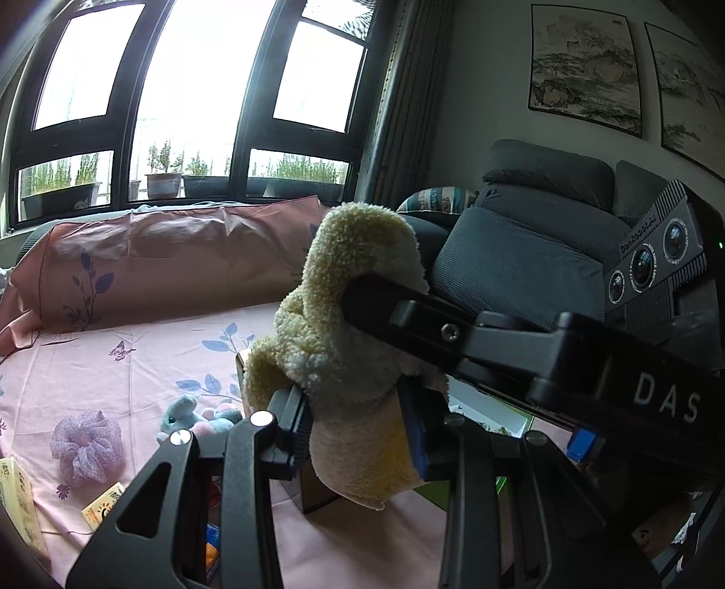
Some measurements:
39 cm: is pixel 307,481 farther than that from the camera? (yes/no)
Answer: No
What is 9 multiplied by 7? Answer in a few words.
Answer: It is 63
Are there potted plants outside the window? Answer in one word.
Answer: Yes
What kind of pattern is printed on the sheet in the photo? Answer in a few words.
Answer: Blue leaves and flowers
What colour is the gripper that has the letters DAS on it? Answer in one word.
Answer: Black
